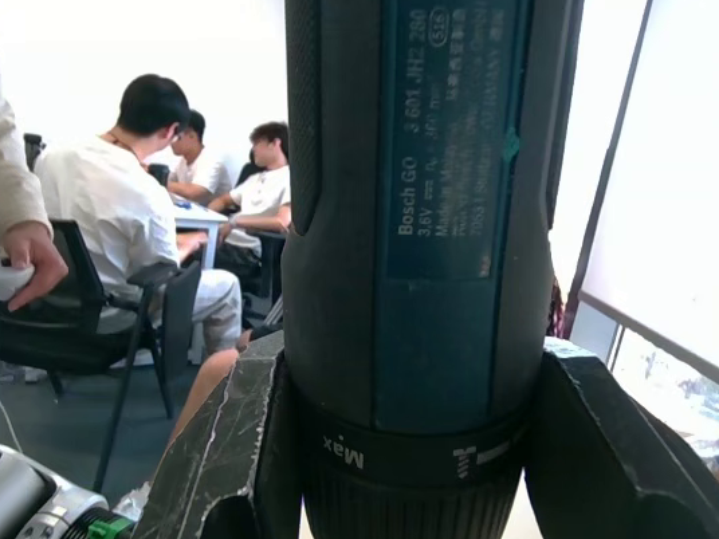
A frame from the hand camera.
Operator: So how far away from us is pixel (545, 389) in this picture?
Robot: roughly 7.6 centimeters
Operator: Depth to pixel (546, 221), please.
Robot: roughly 6.6 centimeters
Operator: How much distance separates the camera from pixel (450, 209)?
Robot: roughly 6.1 centimeters
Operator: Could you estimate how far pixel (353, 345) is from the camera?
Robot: roughly 6.7 centimeters
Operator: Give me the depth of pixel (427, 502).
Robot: roughly 7.4 centimeters
